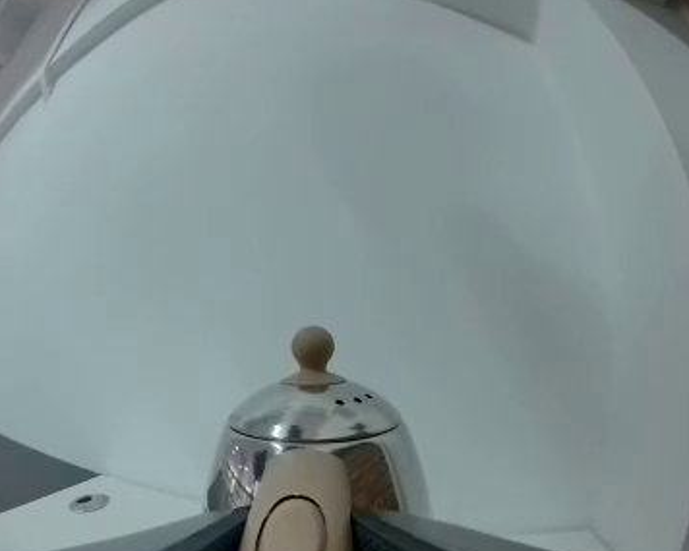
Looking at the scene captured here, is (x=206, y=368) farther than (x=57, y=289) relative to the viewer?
No

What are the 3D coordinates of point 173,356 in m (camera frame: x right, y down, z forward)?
(-0.256, 0.112, 0.377)

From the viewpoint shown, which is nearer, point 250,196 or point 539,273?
point 539,273

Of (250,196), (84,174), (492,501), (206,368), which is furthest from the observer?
(84,174)

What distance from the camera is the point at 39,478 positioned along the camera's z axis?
26.8 cm

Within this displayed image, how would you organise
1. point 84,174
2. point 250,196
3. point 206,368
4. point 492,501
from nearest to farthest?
point 492,501 < point 206,368 < point 250,196 < point 84,174

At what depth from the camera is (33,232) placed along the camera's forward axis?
0.56m

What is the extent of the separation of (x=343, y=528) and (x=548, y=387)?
12.44 inches

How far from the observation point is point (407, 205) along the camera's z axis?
14.74 inches

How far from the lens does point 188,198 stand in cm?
45.0

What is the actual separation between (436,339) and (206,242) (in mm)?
347

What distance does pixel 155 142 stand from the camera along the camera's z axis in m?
0.51

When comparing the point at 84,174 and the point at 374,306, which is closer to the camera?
the point at 374,306

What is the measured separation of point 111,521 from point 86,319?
0.39 meters

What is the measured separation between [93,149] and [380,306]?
76.7 cm

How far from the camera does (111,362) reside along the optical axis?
39.7 centimetres

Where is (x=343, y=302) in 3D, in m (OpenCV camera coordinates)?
(-0.001, 0.032, 0.354)

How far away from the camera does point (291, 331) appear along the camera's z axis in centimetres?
35.5

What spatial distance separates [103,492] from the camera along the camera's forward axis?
0.28 meters

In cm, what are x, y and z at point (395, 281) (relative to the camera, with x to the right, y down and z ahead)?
(6.0, 0.6, 35.1)

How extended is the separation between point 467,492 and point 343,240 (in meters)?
0.34

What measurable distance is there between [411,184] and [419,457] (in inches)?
12.92

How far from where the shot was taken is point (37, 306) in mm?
486
